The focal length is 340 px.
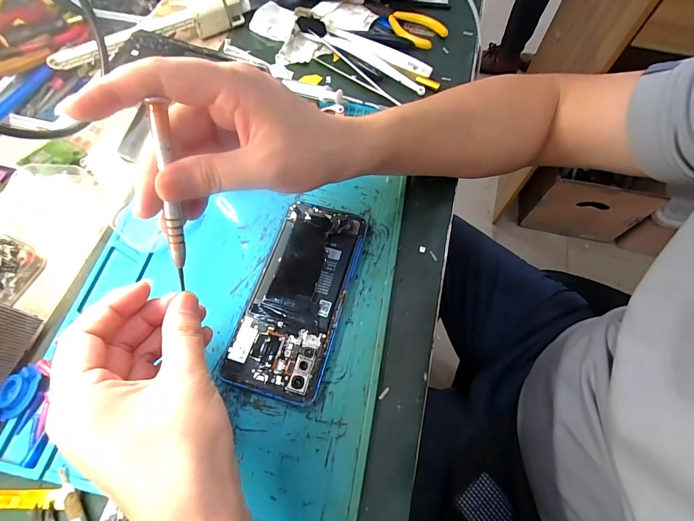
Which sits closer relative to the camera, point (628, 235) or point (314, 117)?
point (314, 117)

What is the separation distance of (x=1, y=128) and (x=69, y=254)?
6.42 inches

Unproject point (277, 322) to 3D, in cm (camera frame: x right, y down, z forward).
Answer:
(-5.3, 4.7, 26.2)

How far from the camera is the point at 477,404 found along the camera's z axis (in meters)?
0.461

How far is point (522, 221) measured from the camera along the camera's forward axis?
3.779 ft

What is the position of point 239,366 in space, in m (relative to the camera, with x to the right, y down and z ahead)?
(-0.078, 0.077, 0.250)

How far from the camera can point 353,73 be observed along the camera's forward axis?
0.385 metres

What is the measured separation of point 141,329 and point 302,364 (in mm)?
107

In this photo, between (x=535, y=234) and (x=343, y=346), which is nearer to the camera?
(x=343, y=346)

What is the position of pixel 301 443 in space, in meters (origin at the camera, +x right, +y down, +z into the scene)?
(-0.031, 0.126, 0.235)

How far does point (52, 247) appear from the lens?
1.006 feet

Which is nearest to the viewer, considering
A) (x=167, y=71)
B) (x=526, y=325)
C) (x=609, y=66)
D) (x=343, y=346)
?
(x=167, y=71)

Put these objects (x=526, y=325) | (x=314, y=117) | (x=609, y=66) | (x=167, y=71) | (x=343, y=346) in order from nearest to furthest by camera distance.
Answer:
(x=167, y=71)
(x=314, y=117)
(x=343, y=346)
(x=526, y=325)
(x=609, y=66)

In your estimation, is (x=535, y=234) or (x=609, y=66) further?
(x=535, y=234)

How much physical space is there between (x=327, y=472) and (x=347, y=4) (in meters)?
0.519

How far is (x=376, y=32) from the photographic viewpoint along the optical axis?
410mm

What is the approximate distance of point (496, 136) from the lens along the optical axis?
0.944 ft

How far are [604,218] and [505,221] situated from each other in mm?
273

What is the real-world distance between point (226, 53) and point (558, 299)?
0.557 metres

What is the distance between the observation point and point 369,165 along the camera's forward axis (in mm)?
242

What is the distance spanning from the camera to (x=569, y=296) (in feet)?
1.687

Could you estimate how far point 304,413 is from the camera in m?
0.243

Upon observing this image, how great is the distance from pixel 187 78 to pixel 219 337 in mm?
180
